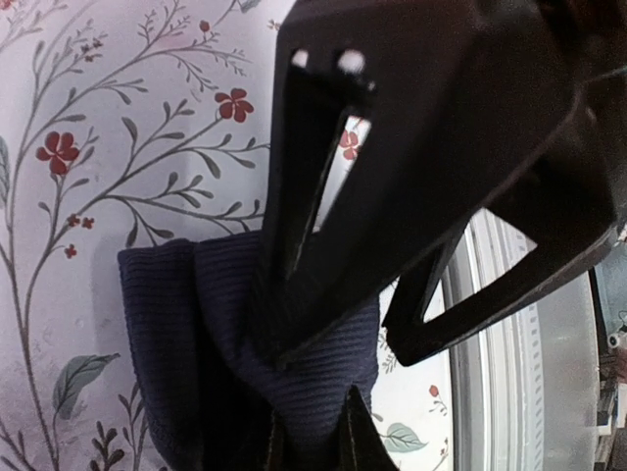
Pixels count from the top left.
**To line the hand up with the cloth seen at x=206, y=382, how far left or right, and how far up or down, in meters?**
0.029 metres left; 0.014 metres up

